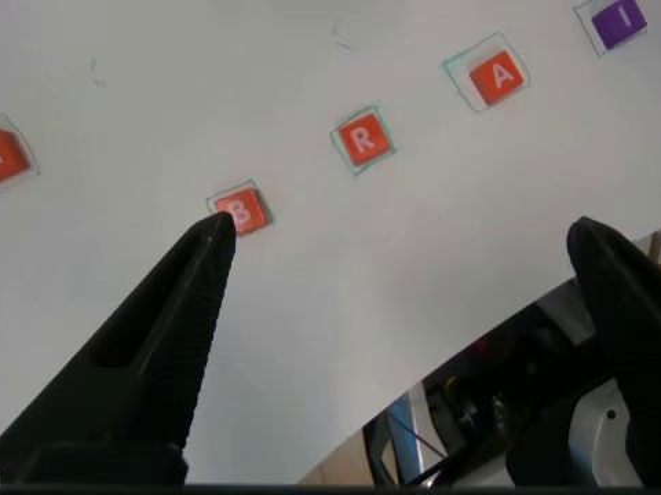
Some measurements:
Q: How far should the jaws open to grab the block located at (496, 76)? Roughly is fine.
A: Approximately 3cm.
